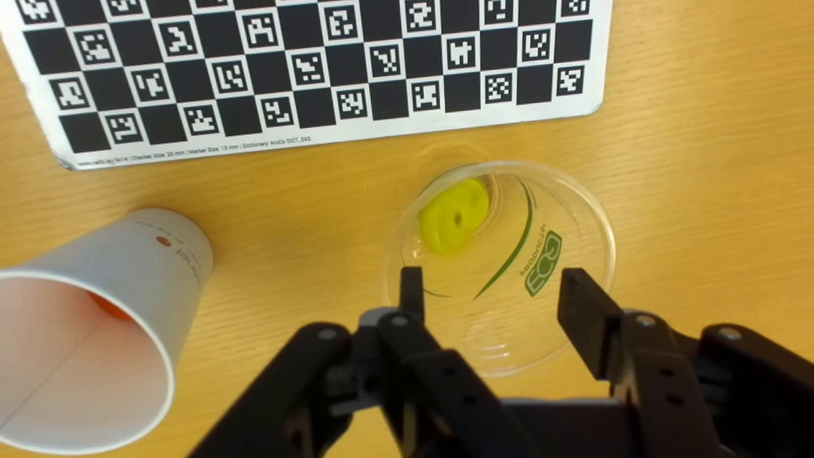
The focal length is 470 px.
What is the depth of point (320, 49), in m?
0.238
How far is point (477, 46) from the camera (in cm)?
24.4
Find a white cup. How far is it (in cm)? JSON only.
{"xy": [172, 274], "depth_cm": 22.1}
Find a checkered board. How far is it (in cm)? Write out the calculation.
Position in the image: (318, 108)
Edge pixels: (24, 84), (603, 84)
Apparent span = 603 - 24 = 579 px
Actual span ~ 30.0 cm
Distance = focal length * actual span / apparent span = 470 * 30.0 / 579 = 24.4 cm
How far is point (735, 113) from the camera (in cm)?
28.1
